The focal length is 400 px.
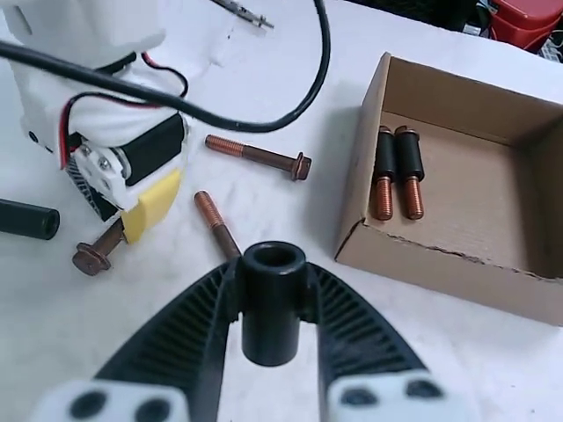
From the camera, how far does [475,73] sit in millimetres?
384

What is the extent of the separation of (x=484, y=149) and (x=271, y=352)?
268 mm

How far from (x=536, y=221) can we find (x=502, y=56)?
0.206 m

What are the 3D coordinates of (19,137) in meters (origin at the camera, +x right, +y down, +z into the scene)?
(-0.176, -0.048, 0.259)

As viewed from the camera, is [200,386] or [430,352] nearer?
[200,386]

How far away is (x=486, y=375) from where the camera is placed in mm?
224

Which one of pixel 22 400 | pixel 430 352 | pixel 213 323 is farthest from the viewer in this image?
pixel 430 352

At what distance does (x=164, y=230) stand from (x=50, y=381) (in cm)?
9.4

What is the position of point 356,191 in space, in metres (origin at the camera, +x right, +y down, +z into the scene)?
(0.040, -0.012, 0.235)

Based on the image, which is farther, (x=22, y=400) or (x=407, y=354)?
(x=22, y=400)

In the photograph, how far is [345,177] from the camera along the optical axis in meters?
0.285

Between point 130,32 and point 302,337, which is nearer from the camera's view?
point 130,32

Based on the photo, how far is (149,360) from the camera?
0.283 ft

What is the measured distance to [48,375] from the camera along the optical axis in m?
0.189

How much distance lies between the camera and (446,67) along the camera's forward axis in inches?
15.00

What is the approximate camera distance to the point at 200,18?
36.0 cm

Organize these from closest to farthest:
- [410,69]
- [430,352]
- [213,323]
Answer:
[213,323]
[430,352]
[410,69]

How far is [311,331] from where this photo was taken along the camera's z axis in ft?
0.724

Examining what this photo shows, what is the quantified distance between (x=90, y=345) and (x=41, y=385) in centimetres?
2.6

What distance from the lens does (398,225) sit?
269mm

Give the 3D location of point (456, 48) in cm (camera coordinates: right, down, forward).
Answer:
(16.7, -16.3, 40.0)

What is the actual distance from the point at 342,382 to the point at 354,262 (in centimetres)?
16.4

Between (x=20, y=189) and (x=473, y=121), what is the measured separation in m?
0.323
